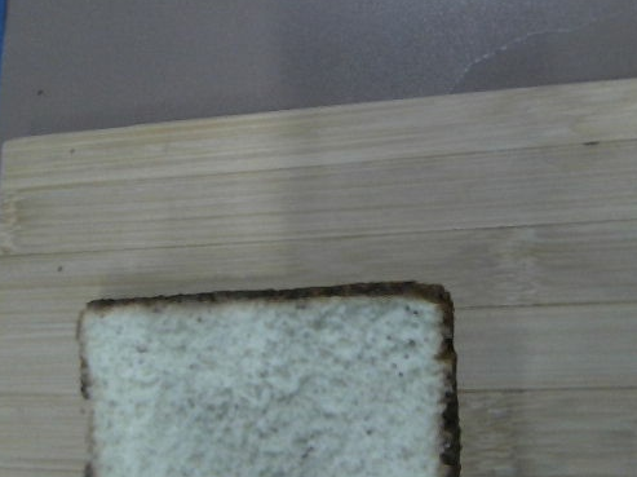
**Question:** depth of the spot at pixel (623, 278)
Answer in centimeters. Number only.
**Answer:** 16.3

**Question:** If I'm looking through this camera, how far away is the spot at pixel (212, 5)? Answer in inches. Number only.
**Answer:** 8.7

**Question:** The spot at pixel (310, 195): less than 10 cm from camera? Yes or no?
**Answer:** No

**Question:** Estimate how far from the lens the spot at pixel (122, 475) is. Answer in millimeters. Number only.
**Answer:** 177

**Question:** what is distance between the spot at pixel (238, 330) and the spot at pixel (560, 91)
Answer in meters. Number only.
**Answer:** 0.117

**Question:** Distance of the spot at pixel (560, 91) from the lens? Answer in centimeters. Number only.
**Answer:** 17.3

